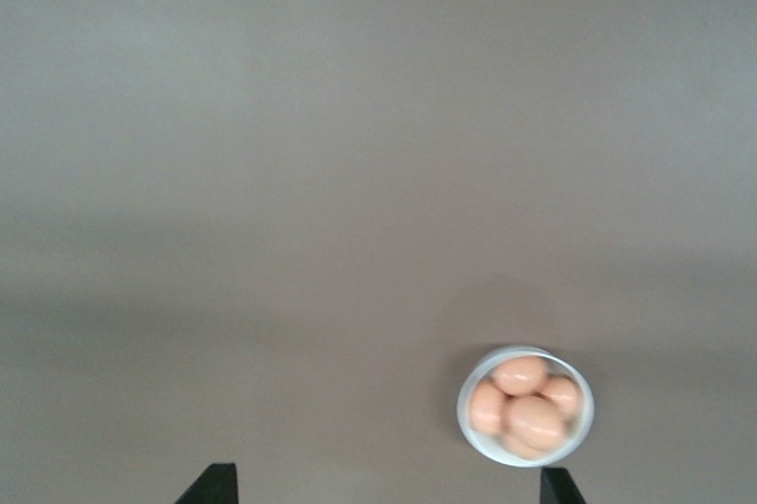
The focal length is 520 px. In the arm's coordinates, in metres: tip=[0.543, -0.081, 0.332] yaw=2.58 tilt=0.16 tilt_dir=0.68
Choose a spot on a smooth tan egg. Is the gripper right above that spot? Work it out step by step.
Smooth tan egg: pixel (567, 395)
Going straight down, the gripper lands at: (430, 261)
Error right in the picture ~ 0.127 m
Error up in the picture ~ -0.120 m
Picture right, in the arm's axes = (cos(yaw), sin(yaw)) = (cos(2.58), sin(2.58)) = (-0.846, 0.533)
Picture up, in the arm's axes = (-sin(yaw), cos(yaw)) = (-0.533, -0.846)
Move = error right * picture right + error up * picture up = 0.127 * (-0.846, 0.533) + (-0.120) * (-0.533, -0.846) = (-0.043, 0.169) m
New position = tip + move = (0.543, -0.081) + (-0.043, 0.169) = (0.500, 0.088) m
Distance to move = sqrt((-0.043)**2 + 0.169**2) = 0.174 m
Lined up (within 0.02 m)? 0.174 >= 0.02, so no
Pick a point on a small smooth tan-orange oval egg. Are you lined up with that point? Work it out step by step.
Small smooth tan-orange oval egg: pixel (518, 375)
Going straight down, the gripper lands at: (430, 261)
Error right in the picture ~ 0.080 m
Error up in the picture ~ -0.096 m
Picture right, in the arm's axes = (cos(yaw), sin(yaw)) = (cos(2.58), sin(2.58)) = (-0.846, 0.533)
Picture up, in the arm's axes = (-sin(yaw), cos(yaw)) = (-0.533, -0.846)
Move = error right * picture right + error up * picture up = 0.080 * (-0.846, 0.533) + (-0.096) * (-0.533, -0.846) = (-0.017, 0.124) m
New position = tip + move = (0.543, -0.081) + (-0.017, 0.124) = (0.526, 0.043) m
Distance to move = sqrt((-0.017)**2 + 0.124**2) = 0.125 m
Lined up (within 0.02 m)? 0.125 >= 0.02, so no
